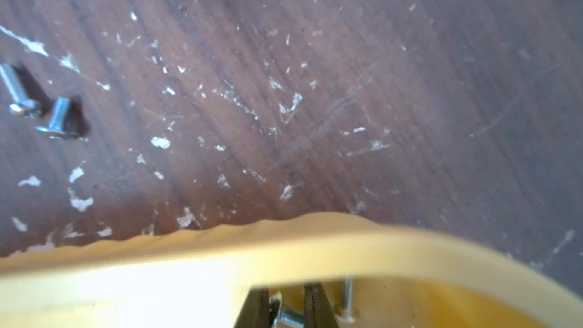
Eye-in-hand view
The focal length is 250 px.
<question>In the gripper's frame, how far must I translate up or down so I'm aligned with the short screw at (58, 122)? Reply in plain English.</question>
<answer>In the gripper's frame, the vertical correction needed to align with the short screw at (58, 122) is 5.5 cm up.</answer>
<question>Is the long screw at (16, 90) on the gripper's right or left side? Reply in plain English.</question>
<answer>To bring the tool in line with the long screw at (16, 90), nudge it left.</answer>
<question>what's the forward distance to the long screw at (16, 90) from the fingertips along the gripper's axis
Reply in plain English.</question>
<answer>Ignoring sideways offset, the long screw at (16, 90) is ahead of the fingertips along the approach axis by 3.8 cm.</answer>
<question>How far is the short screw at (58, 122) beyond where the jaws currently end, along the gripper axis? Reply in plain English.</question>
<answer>Counting only the direction the gripper points, the short screw at (58, 122) is ahead of the jaw tips by 2.9 cm.</answer>
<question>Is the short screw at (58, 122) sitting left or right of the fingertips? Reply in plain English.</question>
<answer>To reach the short screw at (58, 122), the hand has to go left.</answer>
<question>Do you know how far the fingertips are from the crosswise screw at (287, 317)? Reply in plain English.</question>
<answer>Distance from the claw tips to the crosswise screw at (287, 317) is estimated at 0.8 cm.</answer>
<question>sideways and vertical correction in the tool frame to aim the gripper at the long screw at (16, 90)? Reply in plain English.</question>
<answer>The sideways and vertical offset from the gripper's axis to the long screw at (16, 90) is 10.7 cm left and 6.5 cm up.</answer>
